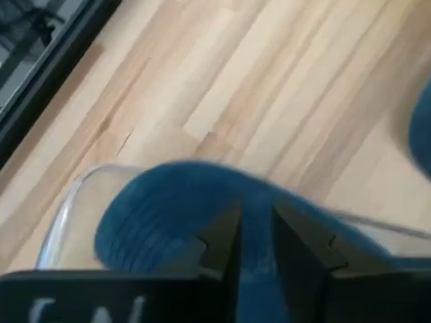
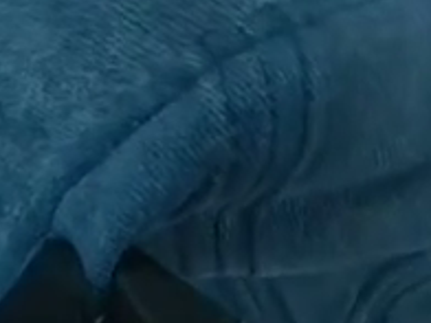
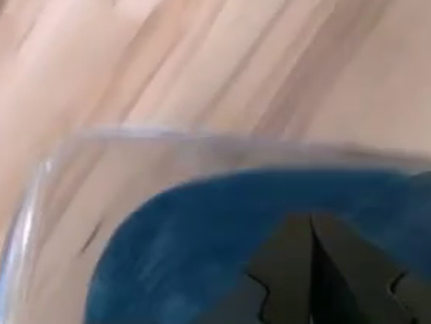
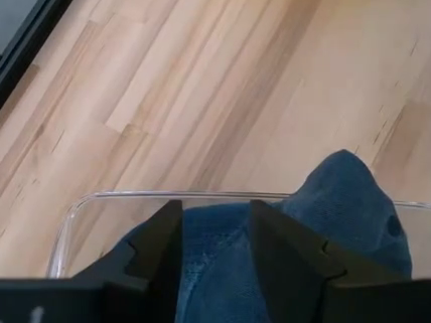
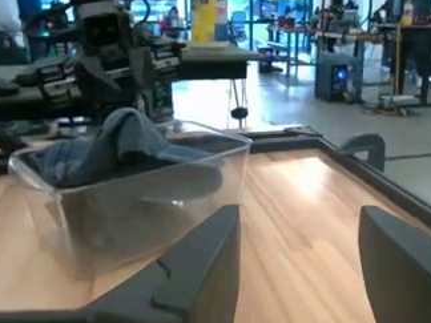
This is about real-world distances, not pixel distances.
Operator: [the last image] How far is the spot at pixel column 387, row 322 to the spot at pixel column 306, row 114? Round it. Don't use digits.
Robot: One hundred seventy-five inches
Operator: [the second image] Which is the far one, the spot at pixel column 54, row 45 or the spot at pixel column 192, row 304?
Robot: The spot at pixel column 54, row 45
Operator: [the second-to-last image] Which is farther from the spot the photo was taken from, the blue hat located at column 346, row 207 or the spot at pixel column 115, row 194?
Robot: The spot at pixel column 115, row 194
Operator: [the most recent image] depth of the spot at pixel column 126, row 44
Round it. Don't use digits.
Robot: Twenty-three inches
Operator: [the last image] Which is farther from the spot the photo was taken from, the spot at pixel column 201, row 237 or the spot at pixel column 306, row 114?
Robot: The spot at pixel column 306, row 114
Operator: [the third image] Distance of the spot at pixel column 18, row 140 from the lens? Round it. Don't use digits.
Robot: Thirteen inches
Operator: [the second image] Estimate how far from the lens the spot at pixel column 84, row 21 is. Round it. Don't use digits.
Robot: Four inches
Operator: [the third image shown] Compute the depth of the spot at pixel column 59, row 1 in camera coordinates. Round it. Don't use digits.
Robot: Thirteen inches
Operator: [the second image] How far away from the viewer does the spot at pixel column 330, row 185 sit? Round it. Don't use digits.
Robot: Five inches
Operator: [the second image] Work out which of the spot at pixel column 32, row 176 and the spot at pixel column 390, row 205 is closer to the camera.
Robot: The spot at pixel column 32, row 176
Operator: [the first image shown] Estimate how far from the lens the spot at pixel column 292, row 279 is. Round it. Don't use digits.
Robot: Three inches
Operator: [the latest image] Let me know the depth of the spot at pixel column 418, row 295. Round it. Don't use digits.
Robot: Three inches
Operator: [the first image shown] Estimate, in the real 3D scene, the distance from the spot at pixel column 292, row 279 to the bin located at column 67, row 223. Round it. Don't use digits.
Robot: Ten inches
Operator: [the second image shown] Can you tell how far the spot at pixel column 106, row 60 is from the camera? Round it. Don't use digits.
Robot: Four inches
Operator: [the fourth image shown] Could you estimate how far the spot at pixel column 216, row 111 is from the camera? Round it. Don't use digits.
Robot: Thirteen inches
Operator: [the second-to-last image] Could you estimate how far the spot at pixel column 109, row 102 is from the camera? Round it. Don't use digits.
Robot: Fourteen inches
